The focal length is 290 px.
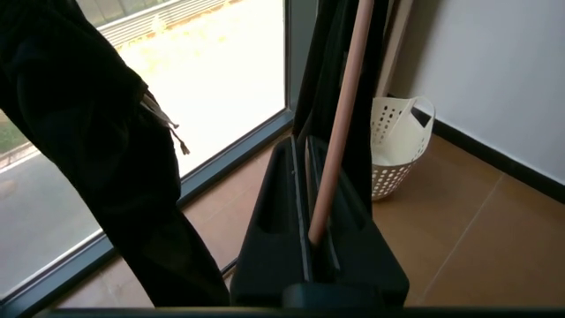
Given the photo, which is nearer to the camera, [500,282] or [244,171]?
[500,282]

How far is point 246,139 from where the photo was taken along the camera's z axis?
5.052ft

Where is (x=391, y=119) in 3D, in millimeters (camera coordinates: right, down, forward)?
(508, -176, 1310)

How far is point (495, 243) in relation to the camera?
1150mm

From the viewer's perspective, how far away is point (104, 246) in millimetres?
1216

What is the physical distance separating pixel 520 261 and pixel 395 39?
101.4cm

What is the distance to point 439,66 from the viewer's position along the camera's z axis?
1.284 m

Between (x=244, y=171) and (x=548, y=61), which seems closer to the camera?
(x=548, y=61)

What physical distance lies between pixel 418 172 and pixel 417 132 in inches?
10.92

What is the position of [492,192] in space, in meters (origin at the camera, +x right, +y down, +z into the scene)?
(0.969, 0.155, 1.302)

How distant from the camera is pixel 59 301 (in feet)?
3.671

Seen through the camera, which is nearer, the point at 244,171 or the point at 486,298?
the point at 486,298

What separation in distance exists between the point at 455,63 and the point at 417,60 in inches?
6.84

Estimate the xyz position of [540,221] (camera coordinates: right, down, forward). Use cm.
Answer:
(109.8, 26.6, 120.0)

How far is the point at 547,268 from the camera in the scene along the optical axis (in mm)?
1081

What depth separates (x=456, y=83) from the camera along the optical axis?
1273 millimetres

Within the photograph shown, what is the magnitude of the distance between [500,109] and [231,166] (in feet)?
4.011

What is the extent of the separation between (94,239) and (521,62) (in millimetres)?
1842

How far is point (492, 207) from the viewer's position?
125.4 centimetres

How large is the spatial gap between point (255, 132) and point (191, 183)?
43.4 centimetres

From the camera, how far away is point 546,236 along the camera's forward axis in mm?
1158
